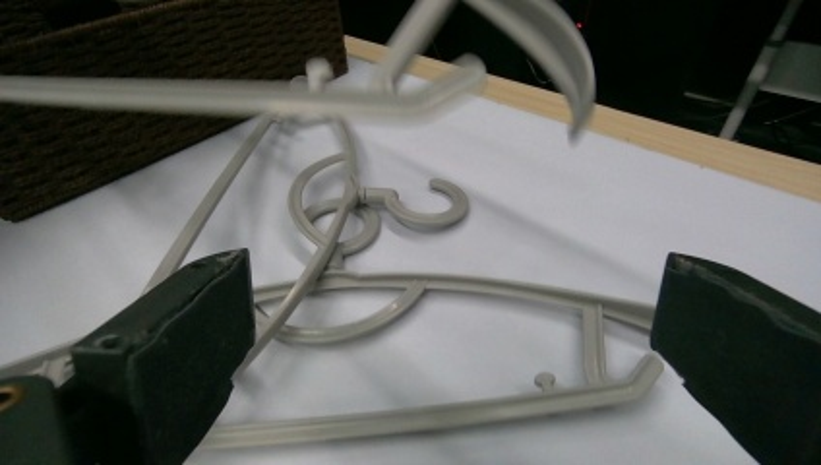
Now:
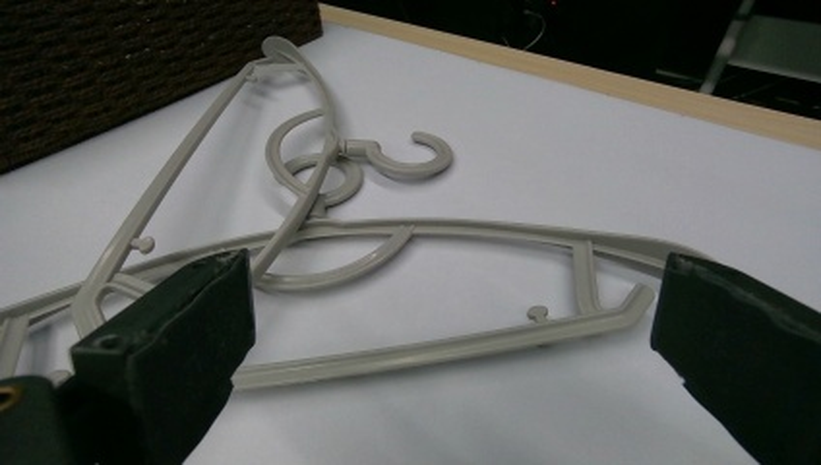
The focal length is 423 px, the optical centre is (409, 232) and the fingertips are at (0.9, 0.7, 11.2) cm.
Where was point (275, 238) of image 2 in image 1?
[295, 288]
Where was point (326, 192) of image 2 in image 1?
[344, 241]
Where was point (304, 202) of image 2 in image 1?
[324, 252]
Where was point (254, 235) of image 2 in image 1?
[276, 284]
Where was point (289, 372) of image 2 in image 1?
[302, 431]
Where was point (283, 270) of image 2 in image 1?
[301, 321]
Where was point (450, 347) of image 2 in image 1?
[458, 414]
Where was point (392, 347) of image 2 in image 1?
[402, 410]
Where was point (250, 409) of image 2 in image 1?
out of view
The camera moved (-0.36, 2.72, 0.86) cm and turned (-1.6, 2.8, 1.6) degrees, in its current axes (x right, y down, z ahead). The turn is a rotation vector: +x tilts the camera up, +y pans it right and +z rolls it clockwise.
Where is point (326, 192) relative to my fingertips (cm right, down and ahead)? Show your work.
In image 1: (344, 241)
Lens distortion: small
Without the rotation = (344, 241) rotated by (1.6, -2.8, -1.6) degrees = (323, 231)
Shift in y = 231 − 192 = 39 px
Pixels from centre = 231 − 232 = -1 px
Depth = (focal length × move down − pixels from centre × move ahead) ÷ shift = (423 × 2.72 − (-1) × 0.86) ÷ 39 = (1150.56 − (-0.86)) ÷ 39 = 1151.42 ÷ 39 = 29.5 cm
Right of the camera = (x − centre x) × depth ÷ focal length = (326 − 409) × 29.5 ÷ 423 = -5.8 cm
Down from the camera = (y − centre y) × depth ÷ focal length = (192 − 232) × 29.5 ÷ 423 = -2.8 cm
Offset = (right, down, depth) − fingertips = (-5.8, -2.8, 29.5) − (0.9, 0.7, 11.2) = (-6.7, -3.5, 18.3) cm
Between the fingers? no
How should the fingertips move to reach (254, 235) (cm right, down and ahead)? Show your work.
In image 1: (276, 284)
Lens distortion: small
Without the rotation = (276, 284) rotated by (1.6, -2.8, -1.6) degrees = (255, 277)
Shift in y = 277 − 235 = 42 px
Pixels from centre = 277 − 232 = 45 px
Depth = (focal length × move down − pixels from centre × move ahead) ÷ shift = (423 × 2.72 − 45 × 0.86) ÷ 42 = (1150.56 − 38.7) ÷ 42 = 1111.86 ÷ 42 = 26.5 cm
Right of the camera = (x − centre x) × depth ÷ focal length = (254 − 409) × 26.5 ÷ 423 = -9.7 cm
Down from the camera = (y − centre y) × depth ÷ focal length = (235 − 232) × 26.5 ÷ 423 = 0.2 cm
Offset = (right, down, depth) − fingertips = (-9.7, 0.2, 26.5) − (0.9, 0.7, 11.2) = (-10.6, -0.5, 15.3) cm
Between the fingers? no
